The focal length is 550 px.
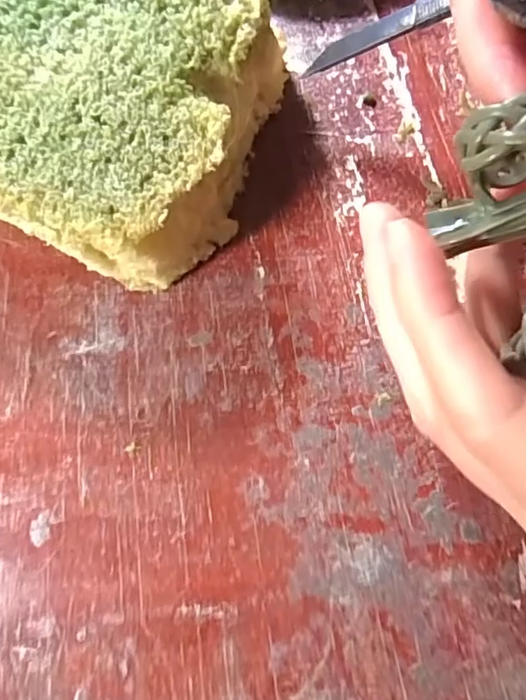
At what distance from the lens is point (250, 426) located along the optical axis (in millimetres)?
167

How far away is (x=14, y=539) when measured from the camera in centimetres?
17.1

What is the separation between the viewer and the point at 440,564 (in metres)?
0.159

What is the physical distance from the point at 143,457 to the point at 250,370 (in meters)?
0.038

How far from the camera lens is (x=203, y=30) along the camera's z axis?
135 mm

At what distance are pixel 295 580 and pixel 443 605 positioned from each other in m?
0.039

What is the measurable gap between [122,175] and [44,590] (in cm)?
11.2

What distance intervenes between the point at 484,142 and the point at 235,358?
0.095 metres

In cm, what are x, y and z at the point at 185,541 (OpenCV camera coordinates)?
(-2.0, 4.8, 16.6)

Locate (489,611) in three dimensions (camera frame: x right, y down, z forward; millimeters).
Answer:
(59, 63, 157)

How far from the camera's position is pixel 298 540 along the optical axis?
0.538ft

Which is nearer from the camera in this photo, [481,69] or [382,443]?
[481,69]

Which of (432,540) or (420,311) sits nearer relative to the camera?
(420,311)

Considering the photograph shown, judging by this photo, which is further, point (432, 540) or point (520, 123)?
point (432, 540)

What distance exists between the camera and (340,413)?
165 millimetres

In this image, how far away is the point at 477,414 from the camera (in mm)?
104

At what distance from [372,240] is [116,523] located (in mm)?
105

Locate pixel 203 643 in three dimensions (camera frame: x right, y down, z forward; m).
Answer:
(-0.014, 0.071, 0.164)

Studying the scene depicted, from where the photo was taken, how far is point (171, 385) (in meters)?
0.170

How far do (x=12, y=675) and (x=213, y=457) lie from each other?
2.77 inches

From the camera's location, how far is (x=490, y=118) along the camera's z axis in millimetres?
102
